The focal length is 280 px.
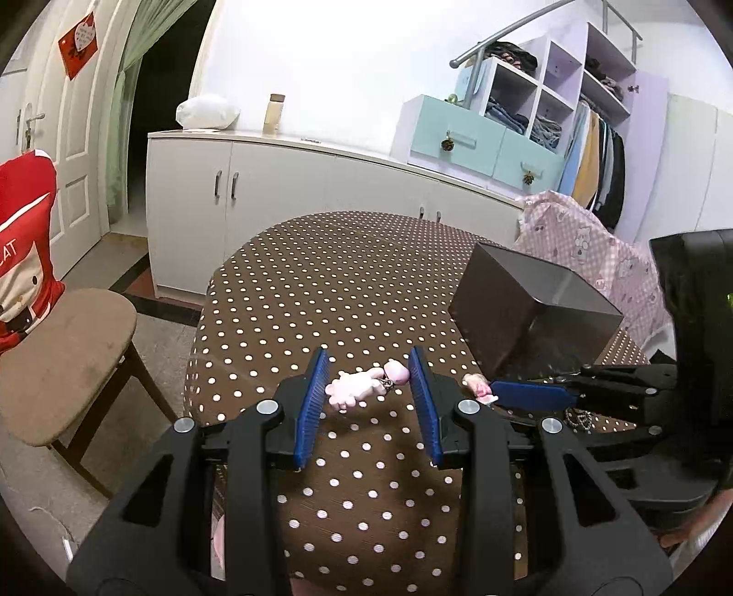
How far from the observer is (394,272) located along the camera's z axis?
289mm

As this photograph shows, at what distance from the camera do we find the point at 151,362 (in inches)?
31.15

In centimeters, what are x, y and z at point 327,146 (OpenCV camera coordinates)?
(-14.3, -47.6, 89.6)

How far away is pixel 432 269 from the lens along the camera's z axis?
1.047 ft

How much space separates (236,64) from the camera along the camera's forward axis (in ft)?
3.260

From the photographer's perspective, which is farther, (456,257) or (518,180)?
(518,180)

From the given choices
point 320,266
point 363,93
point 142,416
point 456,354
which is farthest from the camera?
point 363,93

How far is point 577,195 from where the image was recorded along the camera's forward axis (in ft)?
3.283

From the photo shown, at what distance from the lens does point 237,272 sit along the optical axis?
0.713 ft

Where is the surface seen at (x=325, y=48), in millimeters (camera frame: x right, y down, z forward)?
(-207, -1135, 1012)

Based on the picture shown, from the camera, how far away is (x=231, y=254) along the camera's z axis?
1.018 metres

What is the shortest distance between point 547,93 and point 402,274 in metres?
1.289

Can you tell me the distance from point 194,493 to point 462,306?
0.221 meters

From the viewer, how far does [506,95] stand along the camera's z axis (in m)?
1.085

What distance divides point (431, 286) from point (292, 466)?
0.782ft

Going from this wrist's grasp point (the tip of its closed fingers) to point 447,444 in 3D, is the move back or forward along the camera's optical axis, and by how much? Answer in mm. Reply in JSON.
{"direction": "back", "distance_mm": 65}

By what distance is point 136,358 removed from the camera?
470 mm

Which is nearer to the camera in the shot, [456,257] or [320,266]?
[320,266]

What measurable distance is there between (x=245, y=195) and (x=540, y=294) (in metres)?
0.988

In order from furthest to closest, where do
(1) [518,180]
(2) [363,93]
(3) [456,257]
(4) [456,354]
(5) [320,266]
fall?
(2) [363,93], (1) [518,180], (3) [456,257], (5) [320,266], (4) [456,354]

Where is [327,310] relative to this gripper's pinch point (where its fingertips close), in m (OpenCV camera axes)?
(-0.030, -0.015, 0.074)

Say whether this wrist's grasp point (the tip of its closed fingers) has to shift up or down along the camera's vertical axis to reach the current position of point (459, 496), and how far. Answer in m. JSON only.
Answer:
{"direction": "down", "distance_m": 0.063}

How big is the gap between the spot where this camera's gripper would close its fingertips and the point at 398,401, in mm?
38

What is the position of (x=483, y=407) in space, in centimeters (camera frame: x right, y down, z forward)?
(3.5, 3.8, 7.5)

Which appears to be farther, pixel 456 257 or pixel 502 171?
pixel 502 171

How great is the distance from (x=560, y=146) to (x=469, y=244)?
110.6 centimetres

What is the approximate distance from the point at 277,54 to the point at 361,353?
1496 mm
